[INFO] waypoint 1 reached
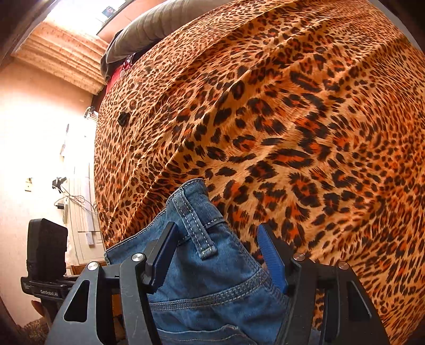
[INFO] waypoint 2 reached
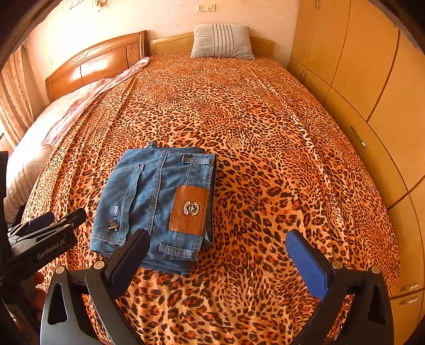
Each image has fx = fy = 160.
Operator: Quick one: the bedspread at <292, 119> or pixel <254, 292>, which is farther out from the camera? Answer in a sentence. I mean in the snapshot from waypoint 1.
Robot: When pixel <254, 292> and the bedspread at <292, 119> are compared by camera distance, the farther is the bedspread at <292, 119>.
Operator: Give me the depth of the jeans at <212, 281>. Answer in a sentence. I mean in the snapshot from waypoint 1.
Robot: The depth at the jeans at <212, 281> is 10.4 cm.
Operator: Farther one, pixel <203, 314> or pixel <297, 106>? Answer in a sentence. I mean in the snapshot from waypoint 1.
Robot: Depth comparison of pixel <203, 314> and pixel <297, 106>: the farther is pixel <297, 106>.
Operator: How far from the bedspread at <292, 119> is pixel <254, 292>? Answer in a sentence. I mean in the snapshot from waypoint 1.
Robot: The estimated distance from the bedspread at <292, 119> to pixel <254, 292> is 14.4 cm.
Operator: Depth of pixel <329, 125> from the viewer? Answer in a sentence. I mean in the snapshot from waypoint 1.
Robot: The distance from the camera to pixel <329, 125> is 11.5 cm.
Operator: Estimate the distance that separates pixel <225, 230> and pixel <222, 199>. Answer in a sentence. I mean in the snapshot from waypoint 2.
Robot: The segment joining pixel <225, 230> and pixel <222, 199> has a length of 6.1 cm.
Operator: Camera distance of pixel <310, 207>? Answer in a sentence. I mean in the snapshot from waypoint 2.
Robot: The z-distance from the camera to pixel <310, 207> is 30.0 cm.
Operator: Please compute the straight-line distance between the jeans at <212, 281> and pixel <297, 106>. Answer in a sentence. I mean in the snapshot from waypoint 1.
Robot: Measured point to point, the jeans at <212, 281> and pixel <297, 106> are 16.6 cm apart.
